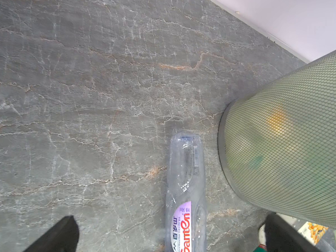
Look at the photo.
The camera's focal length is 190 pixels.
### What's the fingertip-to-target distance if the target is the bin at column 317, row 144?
208 mm

